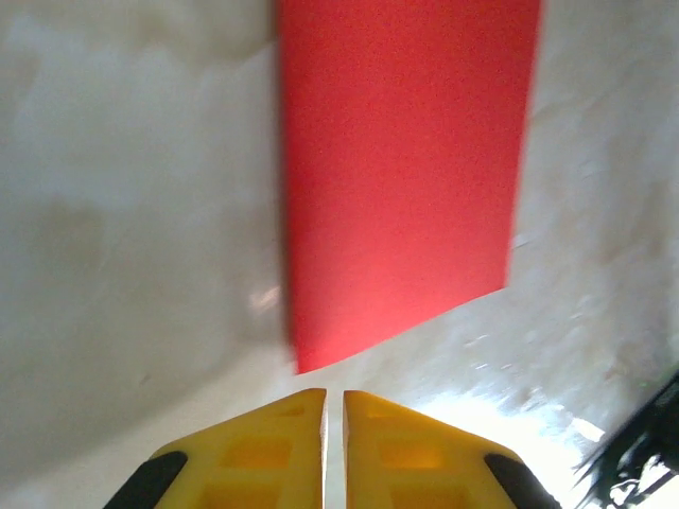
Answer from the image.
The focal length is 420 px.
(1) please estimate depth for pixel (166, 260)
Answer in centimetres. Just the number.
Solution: 8.7
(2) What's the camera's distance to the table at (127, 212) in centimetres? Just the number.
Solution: 8.0
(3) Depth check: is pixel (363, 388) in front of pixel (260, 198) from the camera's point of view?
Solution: no
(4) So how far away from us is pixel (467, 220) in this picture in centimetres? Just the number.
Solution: 14.0
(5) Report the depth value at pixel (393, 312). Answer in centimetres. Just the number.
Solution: 13.2
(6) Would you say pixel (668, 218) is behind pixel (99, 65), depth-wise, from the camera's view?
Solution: yes
